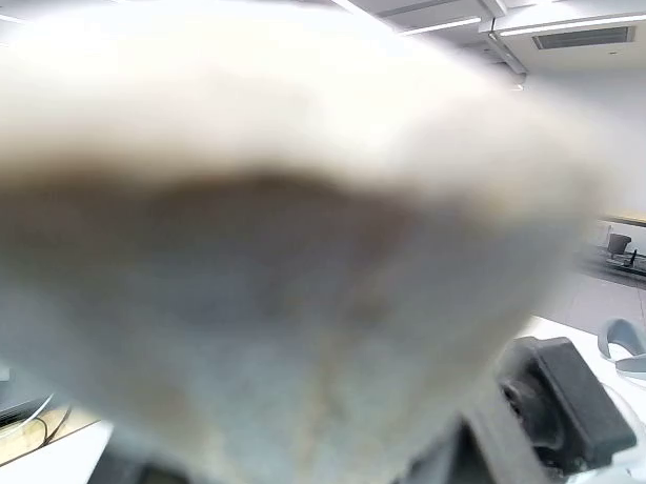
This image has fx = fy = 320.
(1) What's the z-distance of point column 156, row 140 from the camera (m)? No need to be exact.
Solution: 0.04 m
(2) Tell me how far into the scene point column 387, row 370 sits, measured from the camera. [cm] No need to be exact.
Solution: 5 cm
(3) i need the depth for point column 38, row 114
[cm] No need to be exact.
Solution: 4 cm
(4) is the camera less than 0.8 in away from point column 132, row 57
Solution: no
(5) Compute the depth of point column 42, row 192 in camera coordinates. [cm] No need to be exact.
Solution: 4 cm
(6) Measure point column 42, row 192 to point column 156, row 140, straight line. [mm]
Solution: 15 mm
